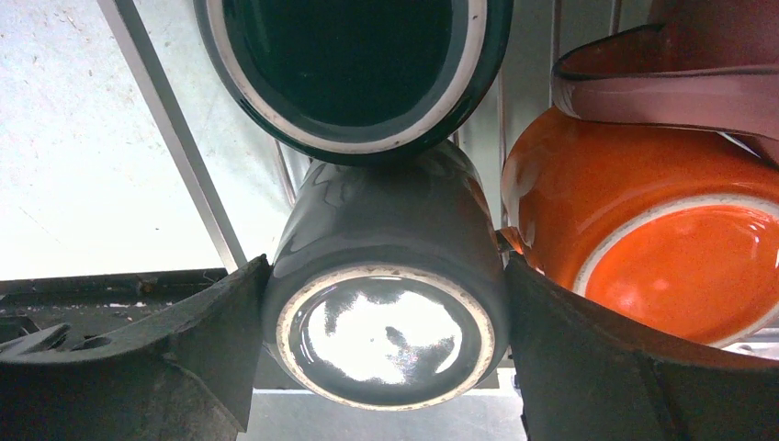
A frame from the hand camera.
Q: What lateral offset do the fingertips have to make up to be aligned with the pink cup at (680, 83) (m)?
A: right: 0.078 m
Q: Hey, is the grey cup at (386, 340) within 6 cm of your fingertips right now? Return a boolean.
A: true
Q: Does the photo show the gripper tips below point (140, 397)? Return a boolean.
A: false
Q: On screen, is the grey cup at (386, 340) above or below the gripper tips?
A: below
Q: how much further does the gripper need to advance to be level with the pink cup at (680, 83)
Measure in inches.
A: approximately 0.5 in
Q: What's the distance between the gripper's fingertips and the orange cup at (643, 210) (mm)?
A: approximately 85 mm
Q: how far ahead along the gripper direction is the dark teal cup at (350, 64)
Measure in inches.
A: approximately 0.6 in
